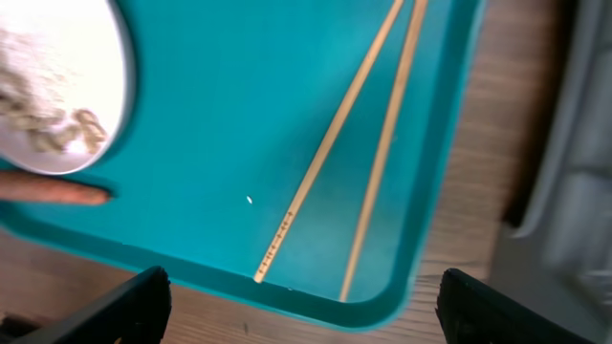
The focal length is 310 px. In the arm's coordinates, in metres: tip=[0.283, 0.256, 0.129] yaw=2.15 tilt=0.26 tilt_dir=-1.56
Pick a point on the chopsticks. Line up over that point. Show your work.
Chopsticks: at (333, 130)
Going straight down, the gripper lands at: (346, 168)
Offset right in the image ≈ -0.010 m
Offset up in the image ≈ 0.027 m
Image right, in the arm's axes = (cos(yaw), sin(yaw)) = (cos(2.15), sin(2.15)) = (-0.547, 0.837)
Image up, in the arm's axes = (-sin(yaw), cos(yaw)) = (-0.837, -0.547)
Move = offset right · image right + offset up · image up = -0.010 · (-0.547, 0.837) + 0.027 · (-0.837, -0.547) = (-0.017, -0.023) m
Goal = tip + move = (0.283, 0.256) + (-0.017, -0.023) = (0.266, 0.233) m
Distance to move = √((-0.017)² + (-0.023)²) = 0.029 m
Lined up before moving (within 0.02 m)? 0.029 ≥ 0.02, so no
